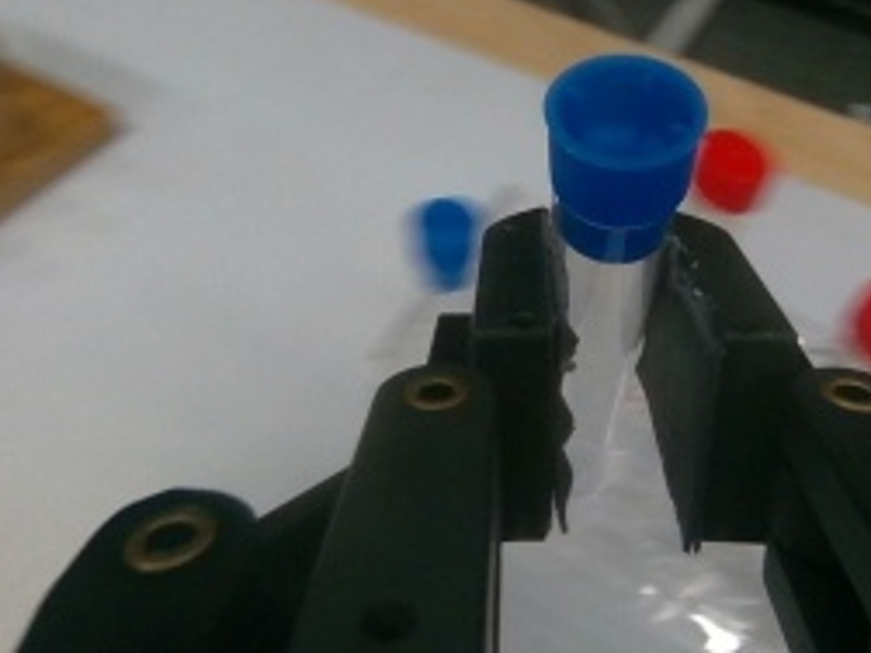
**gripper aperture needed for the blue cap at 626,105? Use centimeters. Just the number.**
1.3

